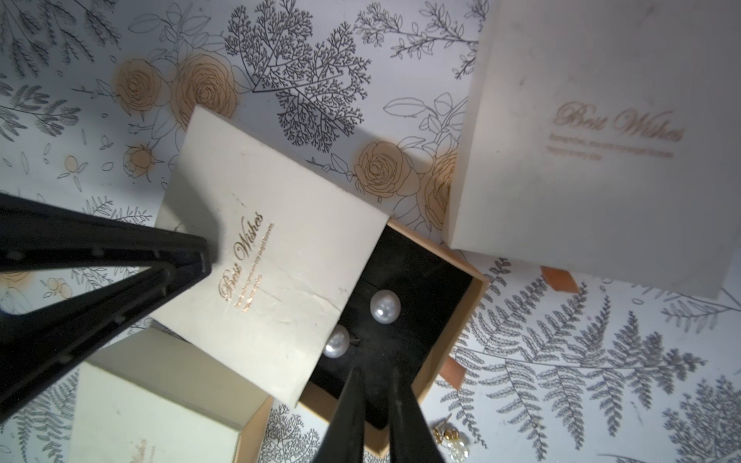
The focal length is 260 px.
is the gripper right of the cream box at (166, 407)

Yep.

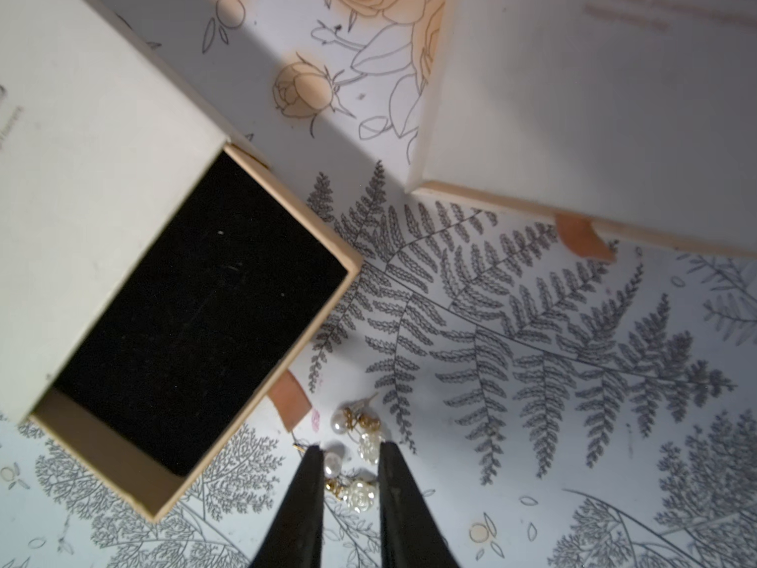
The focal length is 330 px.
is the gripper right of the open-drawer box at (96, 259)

Yep.

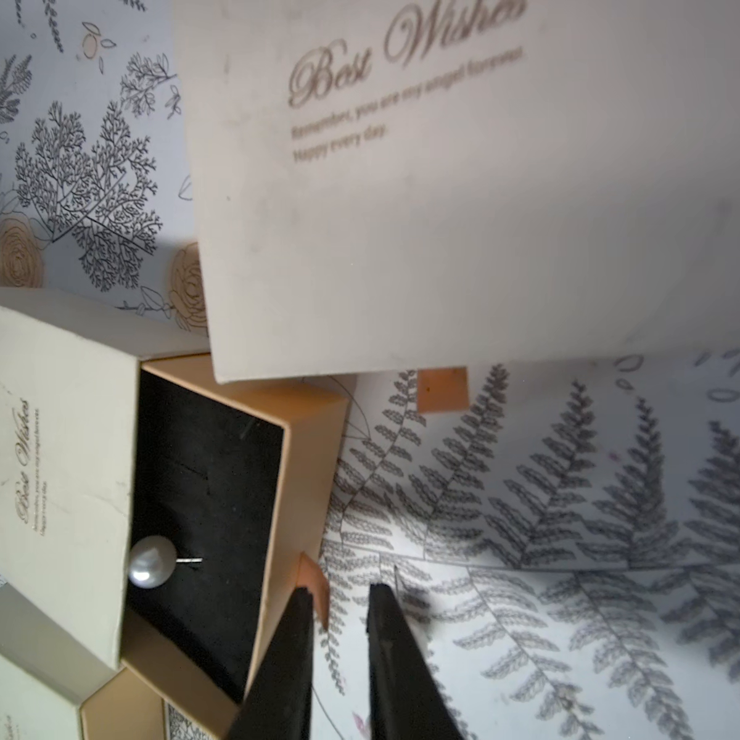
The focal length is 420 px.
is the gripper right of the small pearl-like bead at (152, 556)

Yep.

